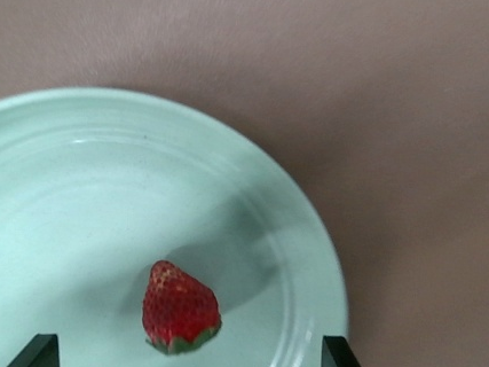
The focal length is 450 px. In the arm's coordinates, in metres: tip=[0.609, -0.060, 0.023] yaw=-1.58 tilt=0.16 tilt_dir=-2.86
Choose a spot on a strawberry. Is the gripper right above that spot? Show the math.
Strawberry: pixel (182, 318)
Going straight down, the gripper lands at: (192, 341)
Gap right in the image ≈ -0.003 m
Gap up in the image ≈ 0.008 m
Image right, in the arm's axes = (cos(yaw), sin(yaw)) = (cos(-1.58), sin(-1.58)) = (-0.009, -1.000)
Image up, in the arm's axes = (-sin(yaw), cos(yaw)) = (1.000, -0.009)
Move = gap right × image right + gap up × image up = -0.003 × (-0.009, -1.000) + 0.008 × (1.000, -0.009) = (0.008, 0.003) m
New position = tip + move = (0.609, -0.060) + (0.008, 0.003) = (0.617, -0.057) m
Length of the move = √(0.008² + 0.003²) = 0.009 m
Lined up (within 0.02 m)? 0.009 < 0.02, so yes
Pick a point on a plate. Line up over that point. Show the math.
Plate: pixel (24, 220)
Going straight down, the gripper lands at: (192, 341)
Gap right in the image ≈ -0.068 m
Gap up in the image ≈ 0.040 m
Image right, in the arm's axes = (cos(yaw), sin(yaw)) = (cos(-1.58), sin(-1.58)) = (-0.009, -1.000)
Image up, in the arm's axes = (-sin(yaw), cos(yaw)) = (1.000, -0.009)
Move = gap right × image right + gap up × image up = -0.068 × (-0.009, -1.000) + 0.040 × (1.000, -0.009) = (0.041, 0.068) m
New position = tip + move = (0.609, -0.060) + (0.041, 0.068) = (0.650, 0.008) m
Length of the move = √(0.041² + 0.068²) = 0.079 m
Lined up already (within 0.02 m)? 0.079 ≥ 0.02, so no
